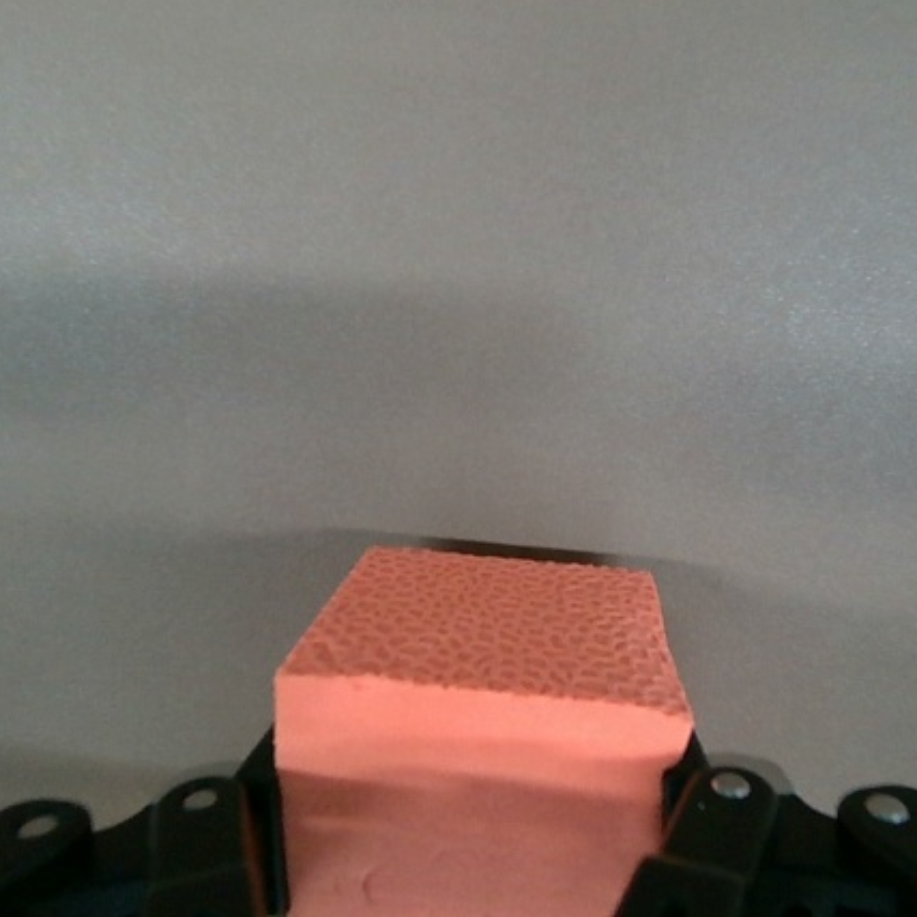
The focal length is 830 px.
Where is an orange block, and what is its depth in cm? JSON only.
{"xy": [482, 714], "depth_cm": 11.2}
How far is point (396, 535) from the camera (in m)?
0.191
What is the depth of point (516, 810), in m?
0.115
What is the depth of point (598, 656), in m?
0.127
